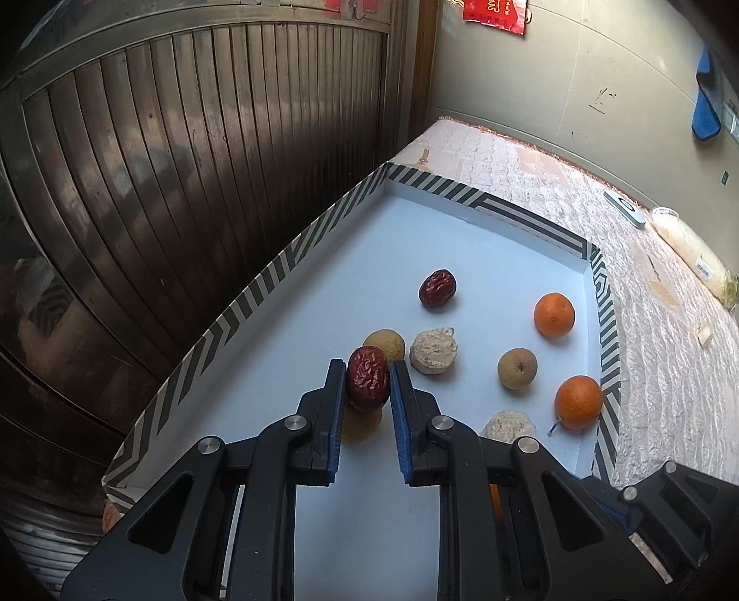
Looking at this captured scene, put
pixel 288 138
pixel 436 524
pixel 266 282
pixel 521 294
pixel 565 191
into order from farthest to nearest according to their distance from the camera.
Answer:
pixel 565 191
pixel 288 138
pixel 521 294
pixel 266 282
pixel 436 524

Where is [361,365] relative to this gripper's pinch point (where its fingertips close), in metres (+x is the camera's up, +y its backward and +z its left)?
(0.009, 0.014, 0.001)

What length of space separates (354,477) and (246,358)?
91 millimetres

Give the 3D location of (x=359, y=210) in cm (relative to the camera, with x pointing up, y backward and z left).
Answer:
(7.8, -23.2, 0.5)

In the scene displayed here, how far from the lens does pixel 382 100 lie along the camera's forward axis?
1.609 ft

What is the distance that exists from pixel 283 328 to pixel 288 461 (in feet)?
0.371

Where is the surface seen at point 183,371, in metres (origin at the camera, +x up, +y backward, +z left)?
(-0.034, -0.115, 0.089)

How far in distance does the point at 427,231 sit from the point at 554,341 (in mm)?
138

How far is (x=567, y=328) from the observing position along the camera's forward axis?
0.157 metres

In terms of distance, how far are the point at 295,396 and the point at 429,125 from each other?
816mm

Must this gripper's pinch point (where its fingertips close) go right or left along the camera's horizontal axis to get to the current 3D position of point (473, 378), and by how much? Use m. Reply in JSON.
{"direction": "right", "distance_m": 0.064}

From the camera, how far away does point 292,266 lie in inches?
6.97

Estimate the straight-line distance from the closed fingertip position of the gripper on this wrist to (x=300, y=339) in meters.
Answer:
0.055

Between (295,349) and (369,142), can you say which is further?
(369,142)

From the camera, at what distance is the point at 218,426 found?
13.1 centimetres

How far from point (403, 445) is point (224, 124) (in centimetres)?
29.0

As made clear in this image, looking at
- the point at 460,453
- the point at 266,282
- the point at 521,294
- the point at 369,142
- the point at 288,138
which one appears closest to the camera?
the point at 460,453

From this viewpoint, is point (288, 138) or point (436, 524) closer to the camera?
point (436, 524)

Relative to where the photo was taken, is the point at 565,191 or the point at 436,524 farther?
the point at 565,191

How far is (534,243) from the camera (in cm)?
22.7

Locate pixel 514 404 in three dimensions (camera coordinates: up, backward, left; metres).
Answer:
(-0.060, -0.144, -0.088)

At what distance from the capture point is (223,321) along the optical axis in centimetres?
13.4

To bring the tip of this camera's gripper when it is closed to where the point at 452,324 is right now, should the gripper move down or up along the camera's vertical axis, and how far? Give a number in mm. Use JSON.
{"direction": "up", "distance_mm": 20}

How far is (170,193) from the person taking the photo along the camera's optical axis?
0.617 feet

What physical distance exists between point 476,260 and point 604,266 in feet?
0.388

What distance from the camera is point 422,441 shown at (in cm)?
7.4

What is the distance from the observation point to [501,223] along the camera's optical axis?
0.233 m
